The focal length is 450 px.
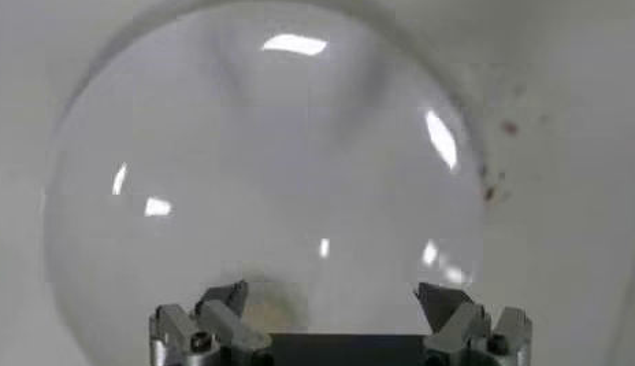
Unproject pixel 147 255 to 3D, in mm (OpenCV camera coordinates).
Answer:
(-127, 54, 331)

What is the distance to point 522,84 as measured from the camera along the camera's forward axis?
35.7 centimetres

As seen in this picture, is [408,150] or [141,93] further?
[408,150]

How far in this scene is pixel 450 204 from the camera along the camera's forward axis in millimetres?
346

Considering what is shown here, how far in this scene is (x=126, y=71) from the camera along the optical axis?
11.82 inches

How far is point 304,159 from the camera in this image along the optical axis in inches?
13.30

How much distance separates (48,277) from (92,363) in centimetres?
7.1

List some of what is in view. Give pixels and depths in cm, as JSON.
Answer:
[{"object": "plate", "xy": [268, 177], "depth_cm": 33.7}, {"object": "bun", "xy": [270, 303], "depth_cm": 34.9}]

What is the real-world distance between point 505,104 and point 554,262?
0.464ft

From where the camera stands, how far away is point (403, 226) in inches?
13.87

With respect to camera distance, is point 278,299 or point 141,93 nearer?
point 141,93

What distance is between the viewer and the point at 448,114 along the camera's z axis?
326 millimetres

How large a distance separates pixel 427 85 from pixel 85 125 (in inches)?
9.41

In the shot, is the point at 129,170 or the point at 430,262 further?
the point at 430,262

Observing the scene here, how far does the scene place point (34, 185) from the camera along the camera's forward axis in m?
0.318

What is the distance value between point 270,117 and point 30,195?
181 millimetres

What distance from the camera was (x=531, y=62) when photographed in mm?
355

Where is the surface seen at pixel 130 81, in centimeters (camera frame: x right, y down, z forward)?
(-12.7, -6.9, 30.3)
